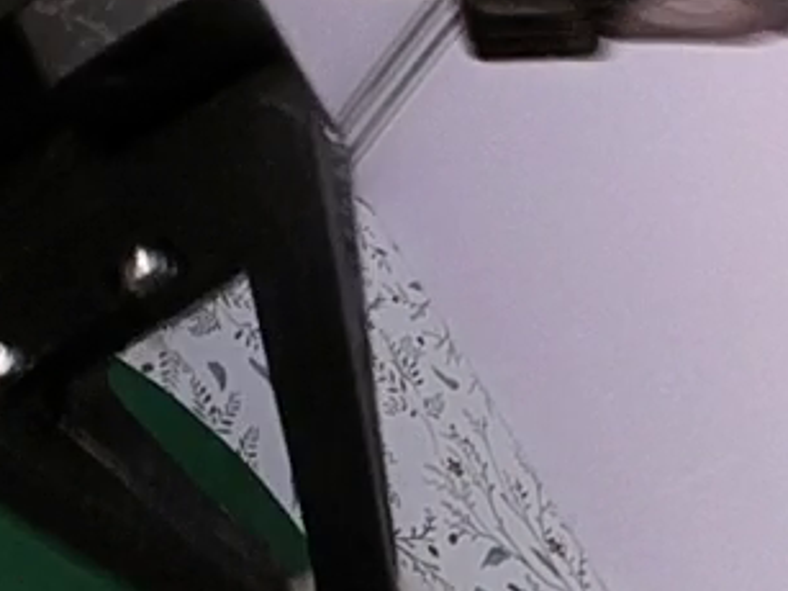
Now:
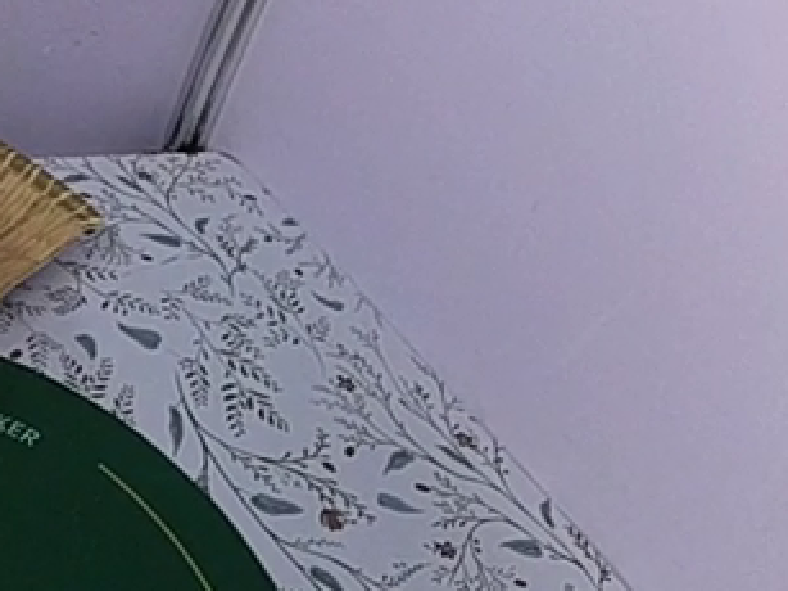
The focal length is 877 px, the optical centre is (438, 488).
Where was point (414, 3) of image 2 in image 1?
[596, 106]
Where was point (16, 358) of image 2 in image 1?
[147, 372]
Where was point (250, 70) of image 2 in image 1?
[406, 123]
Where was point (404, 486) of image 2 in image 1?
[498, 584]
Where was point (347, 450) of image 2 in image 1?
[451, 537]
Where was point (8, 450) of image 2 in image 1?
hidden
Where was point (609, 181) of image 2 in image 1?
[756, 333]
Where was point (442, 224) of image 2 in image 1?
[576, 331]
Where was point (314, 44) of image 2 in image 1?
[481, 117]
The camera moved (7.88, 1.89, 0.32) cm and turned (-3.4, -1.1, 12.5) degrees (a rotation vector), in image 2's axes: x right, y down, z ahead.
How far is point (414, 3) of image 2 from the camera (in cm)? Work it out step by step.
Same point in image 1: (596, 106)
Lens distortion: too large to triangulate
Depth ≈ 57.9 cm
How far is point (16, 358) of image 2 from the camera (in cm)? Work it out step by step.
Same point in image 1: (147, 372)
Lens distortion: too large to triangulate
Depth ≈ 46.5 cm
